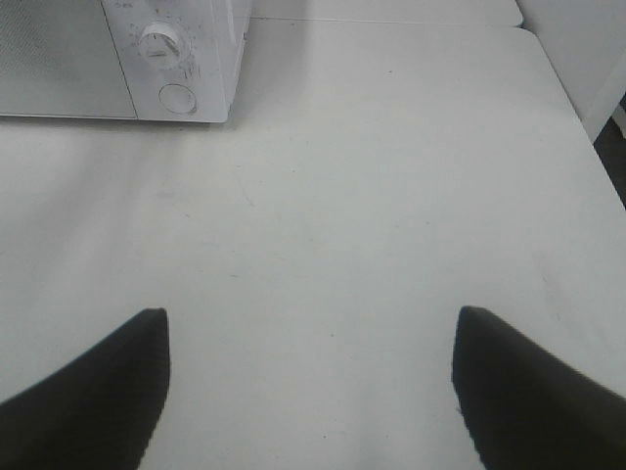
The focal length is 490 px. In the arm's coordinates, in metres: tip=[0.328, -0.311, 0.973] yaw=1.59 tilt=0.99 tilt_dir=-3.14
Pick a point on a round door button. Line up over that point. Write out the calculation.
Round door button: pixel (176, 97)
Where the gripper would land: below the image
Offset right in the image: about -0.124 m
Offset up in the image: about 0.339 m
Image right, in the arm's axes = (cos(yaw), sin(yaw)) = (cos(1.59), sin(1.59)) = (-0.019, 1.000)
Image up, in the arm's axes = (-sin(yaw), cos(yaw)) = (-1.000, -0.019)
Move = offset right * image right + offset up * image up = -0.124 * (-0.019, 1.000) + 0.339 * (-1.000, -0.019) = (-0.337, -0.130) m
New position = tip + move = (0.328, -0.311) + (-0.337, -0.130) = (-0.009, -0.441) m
Distance to move = sqrt((-0.337)^2 + (-0.130)^2) = 0.361 m
Lined up before moving (within 0.02 m)? 0.361 >= 0.02, so no
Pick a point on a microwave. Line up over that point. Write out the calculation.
Microwave: pixel (185, 38)
Where the gripper would land: below the image
Offset right in the image: about -0.104 m
Offset up in the image: about 0.342 m
Image right, in the arm's axes = (cos(yaw), sin(yaw)) = (cos(1.59), sin(1.59)) = (-0.019, 1.000)
Image up, in the arm's axes = (-sin(yaw), cos(yaw)) = (-1.000, -0.019)
Move = offset right * image right + offset up * image up = -0.104 * (-0.019, 1.000) + 0.342 * (-1.000, -0.019) = (-0.340, -0.110) m
New position = tip + move = (0.328, -0.311) + (-0.340, -0.110) = (-0.012, -0.421) m
Distance to move = sqrt((-0.340)^2 + (-0.110)^2) = 0.357 m
Lined up before moving (within 0.02 m)? 0.357 >= 0.02, so no
